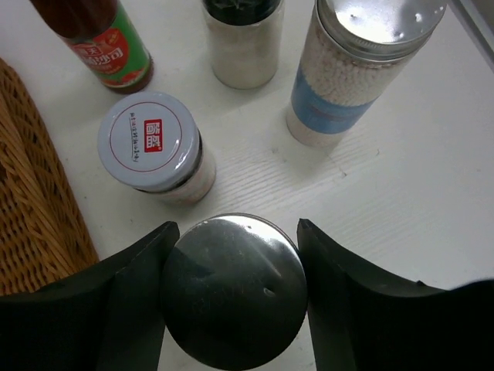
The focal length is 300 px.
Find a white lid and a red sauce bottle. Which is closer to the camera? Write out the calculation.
White lid: pixel (148, 137), depth ≈ 18.5 cm
Red sauce bottle: pixel (96, 28), depth ≈ 20.8 cm
Depths: 18.5 < 20.8
Closer to the camera: white lid
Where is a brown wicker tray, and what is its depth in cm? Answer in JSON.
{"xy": [47, 246], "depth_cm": 20.8}
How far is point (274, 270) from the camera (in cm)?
10.2
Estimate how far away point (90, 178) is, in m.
0.277
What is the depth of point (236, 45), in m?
0.225
